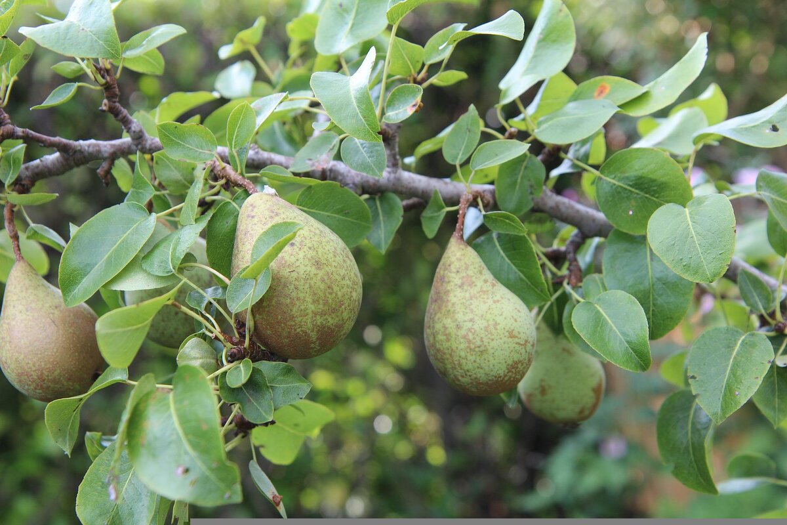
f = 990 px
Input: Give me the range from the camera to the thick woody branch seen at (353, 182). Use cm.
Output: Approx. 57.3 centimeters.
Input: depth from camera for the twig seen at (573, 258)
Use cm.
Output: Approx. 59.9 centimeters.
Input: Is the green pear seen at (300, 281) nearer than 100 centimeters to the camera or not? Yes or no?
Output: Yes.
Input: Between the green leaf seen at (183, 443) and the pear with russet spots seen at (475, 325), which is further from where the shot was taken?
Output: The pear with russet spots.
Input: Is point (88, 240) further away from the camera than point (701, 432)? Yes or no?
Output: No.
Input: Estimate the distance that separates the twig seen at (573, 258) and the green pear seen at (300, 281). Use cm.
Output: Approx. 20.6 centimeters.
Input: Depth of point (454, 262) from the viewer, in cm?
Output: Approx. 54.4 centimeters.
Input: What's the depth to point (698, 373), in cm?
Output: Approx. 51.9 centimeters.
